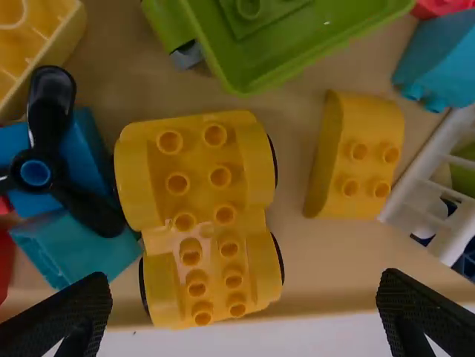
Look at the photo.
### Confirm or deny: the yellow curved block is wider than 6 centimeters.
no

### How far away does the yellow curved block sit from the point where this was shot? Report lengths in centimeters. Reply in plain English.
12.8 centimeters.

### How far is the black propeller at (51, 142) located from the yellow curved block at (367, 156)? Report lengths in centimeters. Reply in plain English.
12.3 centimeters

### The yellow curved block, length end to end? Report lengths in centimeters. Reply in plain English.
I make the yellow curved block about 5.9 centimeters.

